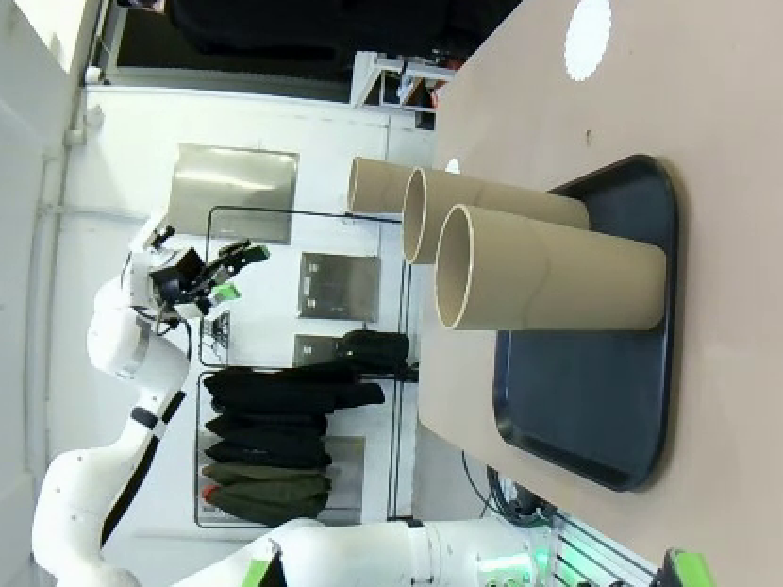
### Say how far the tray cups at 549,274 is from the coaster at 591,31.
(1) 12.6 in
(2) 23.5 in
(1)

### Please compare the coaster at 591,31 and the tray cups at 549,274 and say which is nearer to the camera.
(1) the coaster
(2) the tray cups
(2)

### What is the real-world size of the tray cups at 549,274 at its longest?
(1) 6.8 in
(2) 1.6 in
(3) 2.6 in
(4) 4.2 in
(1)

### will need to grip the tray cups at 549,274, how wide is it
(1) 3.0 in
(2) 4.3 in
(1)

